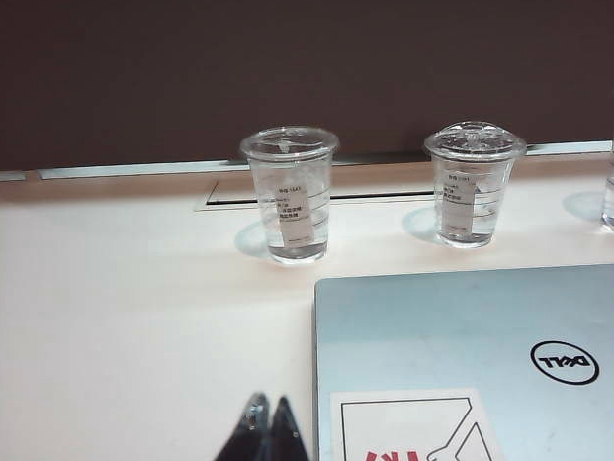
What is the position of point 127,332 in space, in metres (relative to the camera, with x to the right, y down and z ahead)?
(-0.154, 0.087, 0.387)

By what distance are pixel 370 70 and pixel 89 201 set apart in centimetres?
45.2

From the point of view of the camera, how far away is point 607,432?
0.247 meters

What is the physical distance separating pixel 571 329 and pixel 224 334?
0.872ft

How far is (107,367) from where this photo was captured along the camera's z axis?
35.0 centimetres

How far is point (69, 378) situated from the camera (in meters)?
0.343

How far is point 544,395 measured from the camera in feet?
0.896

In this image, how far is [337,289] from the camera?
1.280 feet

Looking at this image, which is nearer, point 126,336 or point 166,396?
point 166,396

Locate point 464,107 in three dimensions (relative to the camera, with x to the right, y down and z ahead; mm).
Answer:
(237, -186, 677)

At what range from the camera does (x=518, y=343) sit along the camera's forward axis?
1.031ft

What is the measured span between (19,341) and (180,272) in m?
0.149

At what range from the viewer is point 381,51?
0.642 meters

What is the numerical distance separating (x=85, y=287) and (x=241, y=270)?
0.156 metres

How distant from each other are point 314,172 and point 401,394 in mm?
217

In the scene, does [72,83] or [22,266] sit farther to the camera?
[72,83]

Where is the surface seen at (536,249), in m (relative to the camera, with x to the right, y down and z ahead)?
(0.238, 0.020, 0.463)

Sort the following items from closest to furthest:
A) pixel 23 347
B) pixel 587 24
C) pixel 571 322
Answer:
pixel 571 322 → pixel 23 347 → pixel 587 24

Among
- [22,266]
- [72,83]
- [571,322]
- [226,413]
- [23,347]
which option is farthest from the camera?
[72,83]

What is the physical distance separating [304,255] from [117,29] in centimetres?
43.8

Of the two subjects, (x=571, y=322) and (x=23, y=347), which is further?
(x=23, y=347)

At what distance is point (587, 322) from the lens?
32.8 centimetres

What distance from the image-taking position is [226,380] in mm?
329
